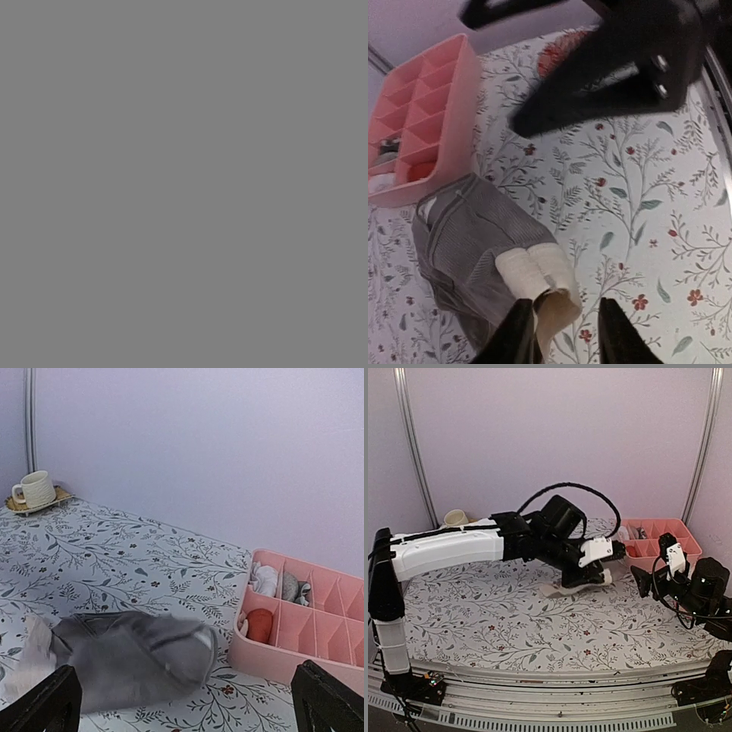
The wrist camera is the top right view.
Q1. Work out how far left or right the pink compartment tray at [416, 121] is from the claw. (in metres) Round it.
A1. 0.27 meters to the left.

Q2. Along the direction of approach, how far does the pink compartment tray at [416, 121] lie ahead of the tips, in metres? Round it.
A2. 0.35 meters.

